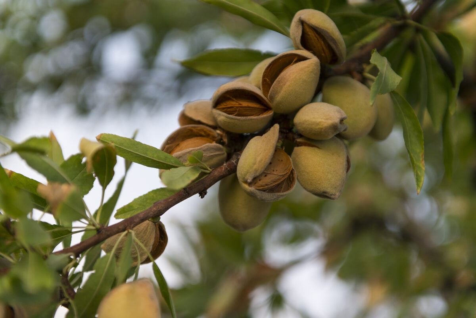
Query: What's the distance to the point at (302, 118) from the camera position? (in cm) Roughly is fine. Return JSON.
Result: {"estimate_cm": 32}
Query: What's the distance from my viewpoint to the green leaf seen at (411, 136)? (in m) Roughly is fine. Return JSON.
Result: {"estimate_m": 0.34}
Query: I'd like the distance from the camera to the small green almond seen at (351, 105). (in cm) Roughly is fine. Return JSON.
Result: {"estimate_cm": 34}
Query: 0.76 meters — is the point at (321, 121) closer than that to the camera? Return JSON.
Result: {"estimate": true}
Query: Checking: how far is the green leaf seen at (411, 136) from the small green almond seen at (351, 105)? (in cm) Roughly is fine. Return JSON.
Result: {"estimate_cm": 4}
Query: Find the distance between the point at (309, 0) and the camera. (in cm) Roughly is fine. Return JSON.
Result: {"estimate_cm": 37}
